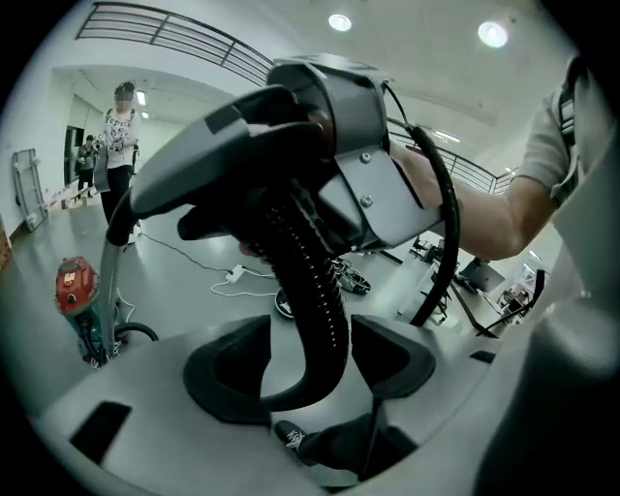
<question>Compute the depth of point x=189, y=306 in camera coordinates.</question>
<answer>Point x=189, y=306 sits about 82.2 centimeters away.</answer>
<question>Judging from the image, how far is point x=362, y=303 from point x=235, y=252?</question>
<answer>I'd say 157.4 centimeters.</answer>
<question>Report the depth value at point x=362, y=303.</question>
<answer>Looks like 152.1 centimeters.</answer>
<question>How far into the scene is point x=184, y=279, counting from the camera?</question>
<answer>It's about 99.6 centimeters away.</answer>
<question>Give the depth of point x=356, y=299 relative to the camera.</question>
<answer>Point x=356, y=299 sits about 154.8 centimeters away.</answer>
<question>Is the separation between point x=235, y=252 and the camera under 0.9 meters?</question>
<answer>no</answer>
